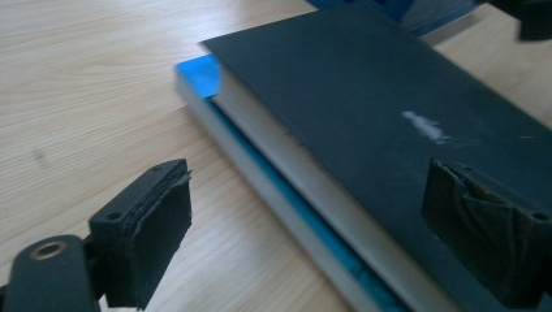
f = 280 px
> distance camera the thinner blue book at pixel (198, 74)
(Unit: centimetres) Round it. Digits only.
18
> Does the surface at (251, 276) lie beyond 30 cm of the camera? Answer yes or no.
no
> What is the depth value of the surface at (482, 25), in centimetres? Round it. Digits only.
42
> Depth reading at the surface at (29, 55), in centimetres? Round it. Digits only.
21
